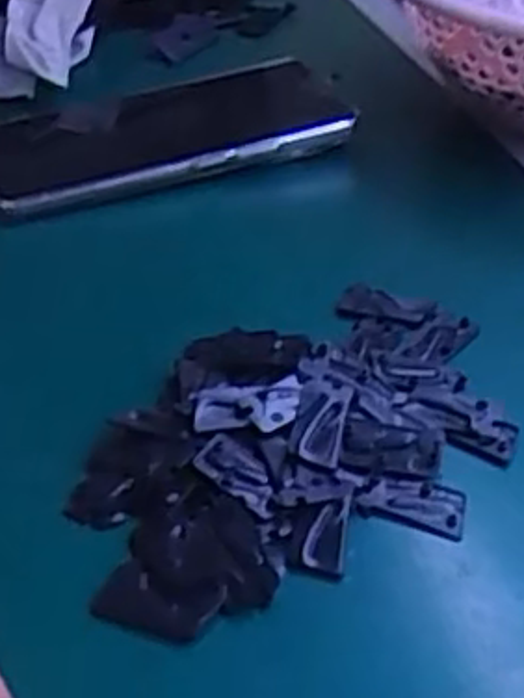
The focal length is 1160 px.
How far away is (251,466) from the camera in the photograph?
0.36 metres

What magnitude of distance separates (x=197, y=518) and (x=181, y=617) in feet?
0.11

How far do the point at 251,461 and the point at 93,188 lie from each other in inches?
7.04

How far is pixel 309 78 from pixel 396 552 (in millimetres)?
309

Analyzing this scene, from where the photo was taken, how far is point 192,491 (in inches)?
14.11

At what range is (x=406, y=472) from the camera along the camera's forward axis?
362 millimetres

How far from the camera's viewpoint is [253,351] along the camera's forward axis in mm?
404

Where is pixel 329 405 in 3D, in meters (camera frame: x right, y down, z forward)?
(0.022, 0.018, 0.375)

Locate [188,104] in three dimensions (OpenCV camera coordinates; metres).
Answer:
(-0.037, -0.124, 0.593)

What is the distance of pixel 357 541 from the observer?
347 mm

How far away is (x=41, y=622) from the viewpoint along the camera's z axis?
0.34 m

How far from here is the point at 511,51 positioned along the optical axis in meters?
0.44

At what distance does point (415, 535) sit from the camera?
0.35 meters

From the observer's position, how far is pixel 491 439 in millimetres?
374

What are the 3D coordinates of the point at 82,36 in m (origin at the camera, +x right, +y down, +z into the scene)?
(-0.092, -0.162, 0.607)

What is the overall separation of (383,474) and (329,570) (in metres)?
0.04

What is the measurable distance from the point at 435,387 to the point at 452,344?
0.98 inches

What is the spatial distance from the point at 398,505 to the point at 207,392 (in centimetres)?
7.4
